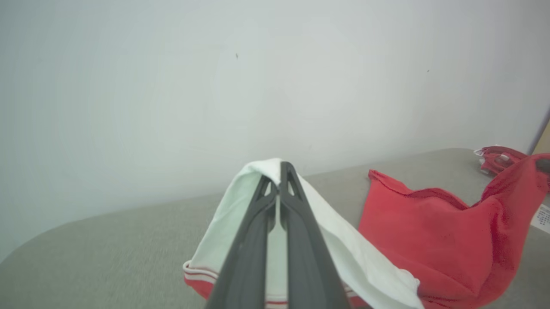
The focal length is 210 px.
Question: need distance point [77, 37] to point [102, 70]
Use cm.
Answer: ~6.7 cm

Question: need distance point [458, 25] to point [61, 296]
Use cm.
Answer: ~104.1 cm

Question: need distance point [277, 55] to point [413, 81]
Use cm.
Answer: ~43.4 cm

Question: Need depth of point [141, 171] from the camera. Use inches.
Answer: ~19.4 in

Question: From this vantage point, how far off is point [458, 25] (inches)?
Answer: ~23.1 in

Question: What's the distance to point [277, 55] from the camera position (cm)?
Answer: ~48.3 cm

